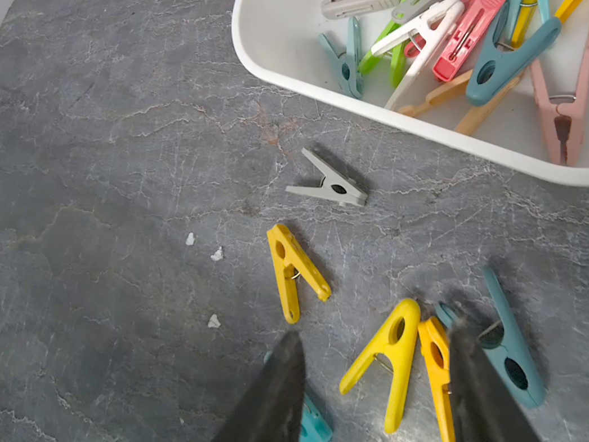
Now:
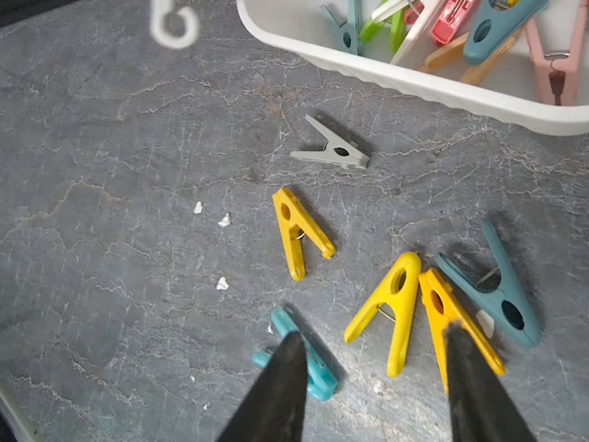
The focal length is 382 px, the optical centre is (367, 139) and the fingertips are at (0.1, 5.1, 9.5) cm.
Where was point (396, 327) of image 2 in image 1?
[393, 380]
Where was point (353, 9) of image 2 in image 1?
[352, 40]
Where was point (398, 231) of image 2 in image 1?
[396, 275]
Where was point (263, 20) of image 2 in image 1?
[258, 51]
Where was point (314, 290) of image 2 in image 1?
[309, 333]
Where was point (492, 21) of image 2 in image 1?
[496, 63]
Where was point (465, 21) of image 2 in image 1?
[468, 59]
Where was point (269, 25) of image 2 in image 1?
[263, 57]
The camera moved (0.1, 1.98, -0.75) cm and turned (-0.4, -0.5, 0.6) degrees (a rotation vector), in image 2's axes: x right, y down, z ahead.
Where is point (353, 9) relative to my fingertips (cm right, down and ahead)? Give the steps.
In image 1: (352, 40)
Lens distortion: small, but non-square pixels can throw off triangulation
Depth by eye ≈ 26.8 cm
Right of the camera ≈ -1.0 cm
Down from the camera ≈ -8.4 cm
From the fingertips = (right, down, depth) − fingertips = (-1.0, -8.4, 26.8) − (0.1, 5.1, 9.5) = (-1.1, -13.5, 17.3) cm
Between the fingers? no
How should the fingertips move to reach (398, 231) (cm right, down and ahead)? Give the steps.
In image 1: (396, 275)
Lens distortion: small, but non-square pixels can throw off triangulation
Depth by eye ≈ 22.9 cm
Right of the camera ≈ 1.9 cm
Down from the camera ≈ 5.2 cm
From the fingertips = (right, down, depth) − fingertips = (1.9, 5.2, 22.9) − (0.1, 5.1, 9.5) = (1.8, 0.1, 13.4) cm
Between the fingers? no
